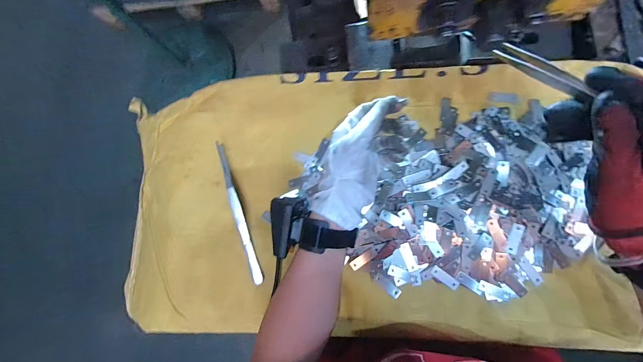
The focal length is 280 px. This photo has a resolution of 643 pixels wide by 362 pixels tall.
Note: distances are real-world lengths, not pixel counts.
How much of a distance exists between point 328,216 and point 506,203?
8.61 inches

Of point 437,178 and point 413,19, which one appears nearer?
point 413,19

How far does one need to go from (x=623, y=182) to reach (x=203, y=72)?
1.25 metres

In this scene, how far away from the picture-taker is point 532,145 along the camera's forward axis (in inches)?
13.57

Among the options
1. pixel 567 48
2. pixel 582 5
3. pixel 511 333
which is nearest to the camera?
pixel 582 5

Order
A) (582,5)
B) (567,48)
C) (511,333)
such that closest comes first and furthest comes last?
(582,5), (511,333), (567,48)

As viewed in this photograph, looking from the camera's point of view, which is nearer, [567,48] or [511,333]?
[511,333]

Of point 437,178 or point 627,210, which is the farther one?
point 437,178

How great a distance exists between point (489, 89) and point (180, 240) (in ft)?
1.48

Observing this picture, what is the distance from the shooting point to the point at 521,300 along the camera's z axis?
0.33 meters

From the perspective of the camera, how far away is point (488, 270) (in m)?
0.34

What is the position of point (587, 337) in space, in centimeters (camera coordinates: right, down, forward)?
(30.1, 17.7, 31.8)

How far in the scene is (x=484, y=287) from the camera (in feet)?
1.12

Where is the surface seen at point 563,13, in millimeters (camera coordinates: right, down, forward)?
(186, -129, 217)

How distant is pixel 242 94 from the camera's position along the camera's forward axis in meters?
0.39

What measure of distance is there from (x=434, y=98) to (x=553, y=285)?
0.869 feet

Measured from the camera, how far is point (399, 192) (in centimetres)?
35.3

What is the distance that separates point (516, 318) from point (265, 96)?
41.7 cm

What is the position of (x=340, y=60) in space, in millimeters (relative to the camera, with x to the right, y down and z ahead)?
(27, -167, 390)

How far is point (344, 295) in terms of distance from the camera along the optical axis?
1.168 feet

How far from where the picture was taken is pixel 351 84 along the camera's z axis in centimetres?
37.9

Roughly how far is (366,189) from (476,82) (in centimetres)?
21.7

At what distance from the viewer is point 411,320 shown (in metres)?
0.34
